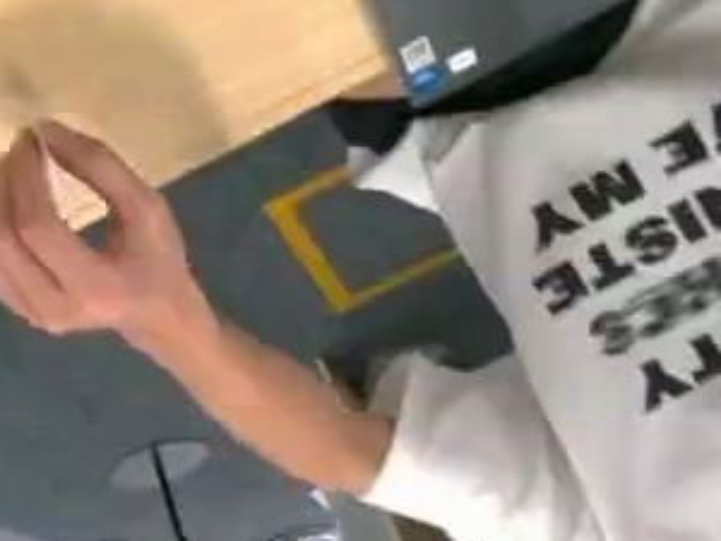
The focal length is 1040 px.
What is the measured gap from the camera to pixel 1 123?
0.551m

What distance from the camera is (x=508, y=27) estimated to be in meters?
0.637

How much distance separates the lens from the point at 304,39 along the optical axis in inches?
23.62

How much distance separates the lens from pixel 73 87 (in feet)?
1.818

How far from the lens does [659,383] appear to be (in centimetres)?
69.6

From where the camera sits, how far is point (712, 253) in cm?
70.5

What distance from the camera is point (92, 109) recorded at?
573mm
